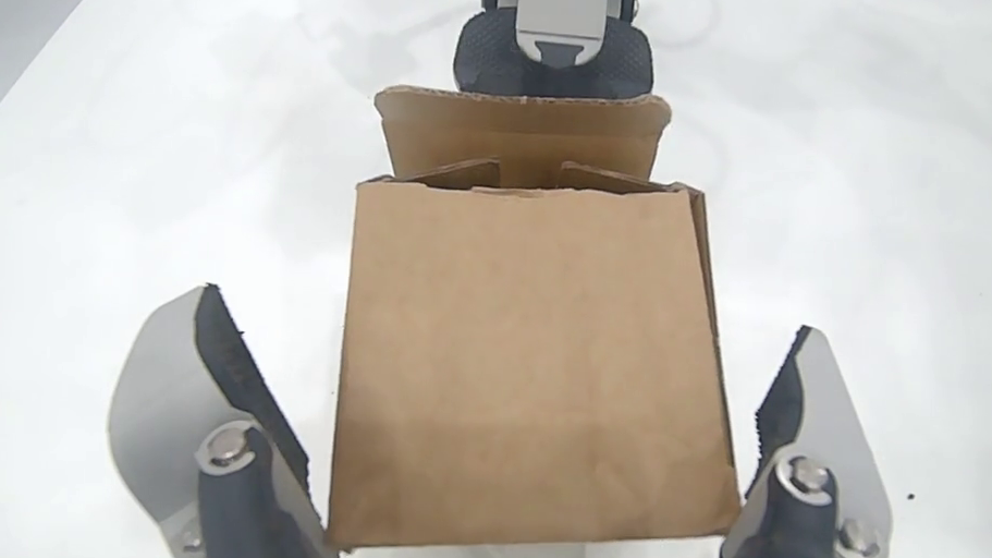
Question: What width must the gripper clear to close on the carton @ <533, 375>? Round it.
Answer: 8 centimetres.

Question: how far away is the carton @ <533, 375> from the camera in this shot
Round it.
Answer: 11 centimetres.

